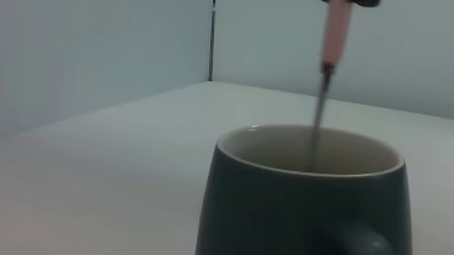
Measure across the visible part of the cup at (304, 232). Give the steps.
Actual size: about 8.4 cm
Edge pixels: (199, 232), (410, 232)
Size in the image = 410 - 199 = 211 px
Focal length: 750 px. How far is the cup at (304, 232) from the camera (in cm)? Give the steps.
Depth = focal length * actual size / size in the image = 750 * 8.4 / 211 = 29.9 cm
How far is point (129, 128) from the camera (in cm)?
70.4
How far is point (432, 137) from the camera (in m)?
0.72
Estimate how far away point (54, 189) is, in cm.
53.0
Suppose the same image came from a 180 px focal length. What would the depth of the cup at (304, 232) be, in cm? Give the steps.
Depth = focal length * actual size / size in the image = 180 * 8.4 / 211 = 7.2 cm
